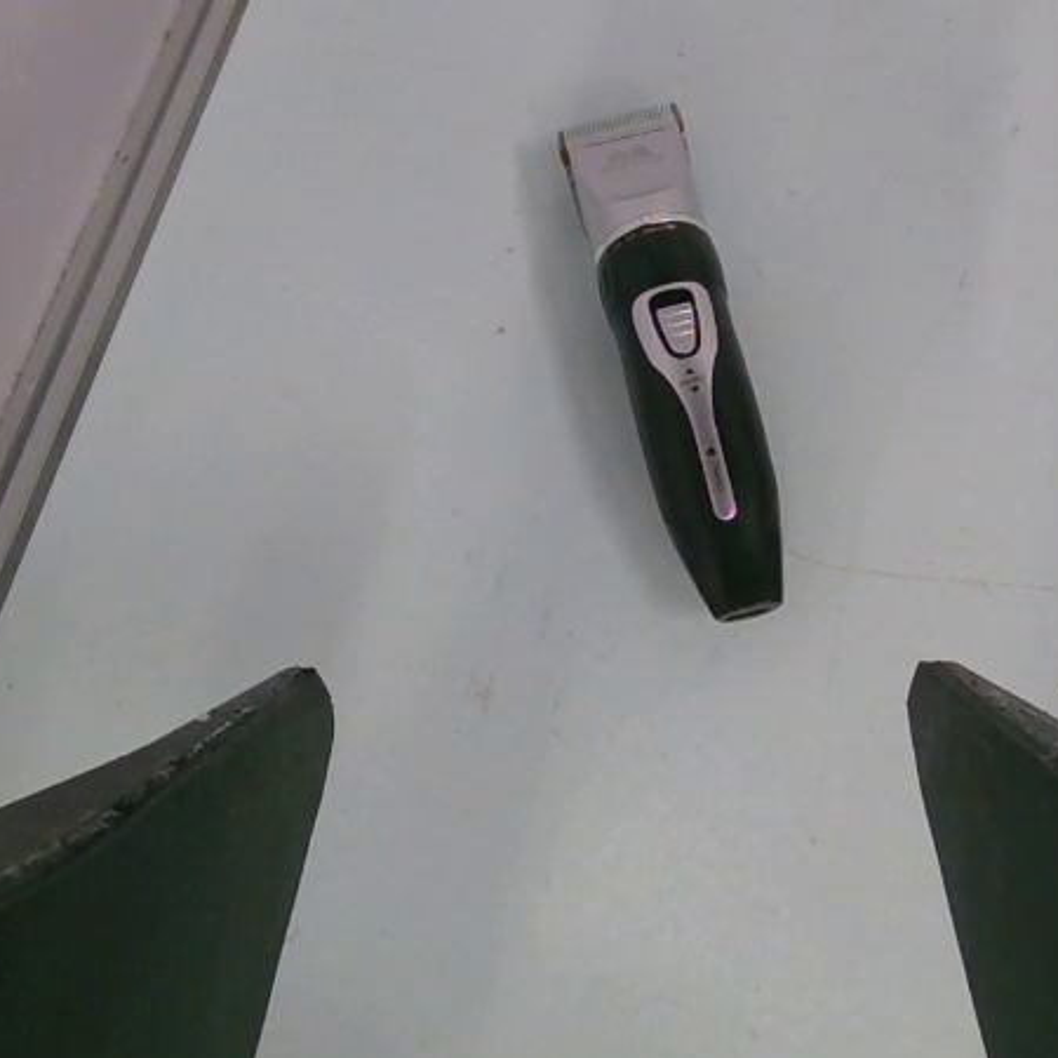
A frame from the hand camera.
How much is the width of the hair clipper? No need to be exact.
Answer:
~4 centimetres
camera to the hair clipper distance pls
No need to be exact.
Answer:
~34 centimetres
